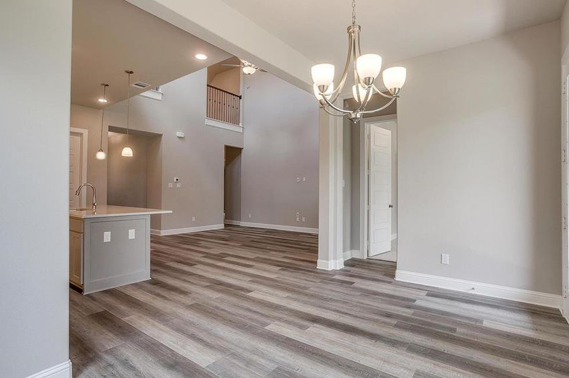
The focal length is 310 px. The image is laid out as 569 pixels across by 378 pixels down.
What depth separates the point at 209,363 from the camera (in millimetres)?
2042

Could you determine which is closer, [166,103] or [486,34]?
[486,34]

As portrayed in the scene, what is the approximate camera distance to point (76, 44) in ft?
12.0

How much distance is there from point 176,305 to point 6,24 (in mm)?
2542

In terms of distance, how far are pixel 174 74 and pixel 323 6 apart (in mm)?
2738

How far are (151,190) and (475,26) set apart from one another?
7.26 m

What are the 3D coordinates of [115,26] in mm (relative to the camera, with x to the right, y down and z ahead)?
(-1814, -1743, 3275)

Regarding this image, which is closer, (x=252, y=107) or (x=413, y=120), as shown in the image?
(x=413, y=120)

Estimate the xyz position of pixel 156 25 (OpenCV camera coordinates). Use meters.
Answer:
(-1.36, -1.73, 3.23)

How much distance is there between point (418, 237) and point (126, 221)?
12.0ft

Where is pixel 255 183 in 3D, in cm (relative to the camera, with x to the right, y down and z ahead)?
(-89, -18, 939)

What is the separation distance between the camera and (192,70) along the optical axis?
176 inches

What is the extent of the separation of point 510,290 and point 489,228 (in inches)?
26.3

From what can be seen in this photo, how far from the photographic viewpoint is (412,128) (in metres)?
3.95

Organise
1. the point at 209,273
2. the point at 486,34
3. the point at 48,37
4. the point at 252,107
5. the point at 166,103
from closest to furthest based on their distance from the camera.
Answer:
the point at 48,37
the point at 486,34
the point at 209,273
the point at 166,103
the point at 252,107

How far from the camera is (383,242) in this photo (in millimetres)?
5741

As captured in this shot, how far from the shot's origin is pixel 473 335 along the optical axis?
248 centimetres

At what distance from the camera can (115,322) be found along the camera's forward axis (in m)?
2.67

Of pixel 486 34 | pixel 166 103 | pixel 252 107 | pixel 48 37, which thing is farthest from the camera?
pixel 252 107

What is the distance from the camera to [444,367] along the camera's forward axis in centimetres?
202

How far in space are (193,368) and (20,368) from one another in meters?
0.93

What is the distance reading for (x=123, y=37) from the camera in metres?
3.50

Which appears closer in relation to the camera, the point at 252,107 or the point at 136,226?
the point at 136,226
